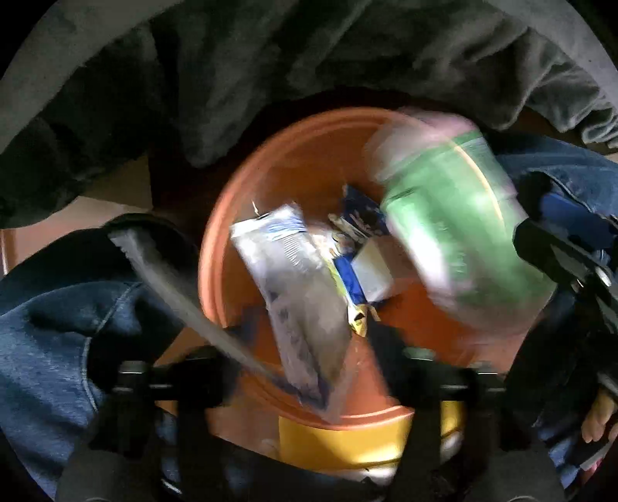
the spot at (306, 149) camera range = 14.3 cm
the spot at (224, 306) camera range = 14.2 cm
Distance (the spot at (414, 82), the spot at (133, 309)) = 29.1 cm
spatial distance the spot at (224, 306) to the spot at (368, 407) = 14.0 cm
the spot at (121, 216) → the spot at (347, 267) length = 30.9 cm
